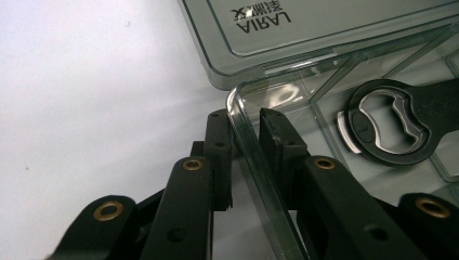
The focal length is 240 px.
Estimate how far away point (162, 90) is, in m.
0.12
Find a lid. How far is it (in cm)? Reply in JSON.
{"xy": [259, 37], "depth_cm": 11.0}
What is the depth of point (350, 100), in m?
0.12
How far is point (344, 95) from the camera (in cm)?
12.6
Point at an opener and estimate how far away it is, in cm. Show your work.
Pixel: (424, 105)
Endpoints: (398, 81), (398, 165)
Apparent span = 165 - 81 = 84 px
Actual span ≈ 4.4 cm
Depth = focal length * actual span / apparent span = 240 * 4.4 / 84 = 12.6 cm
